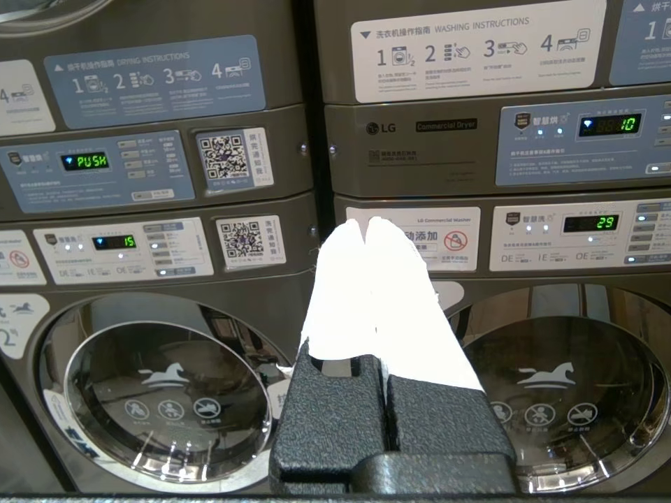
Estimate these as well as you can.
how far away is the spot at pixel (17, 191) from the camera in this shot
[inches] 26.7 in
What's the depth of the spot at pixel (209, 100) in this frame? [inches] 24.0 in
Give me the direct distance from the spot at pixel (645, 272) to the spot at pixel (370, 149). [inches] 17.2 in
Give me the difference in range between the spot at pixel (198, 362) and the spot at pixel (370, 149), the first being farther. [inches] 9.4 in
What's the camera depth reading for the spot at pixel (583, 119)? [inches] 22.0 in
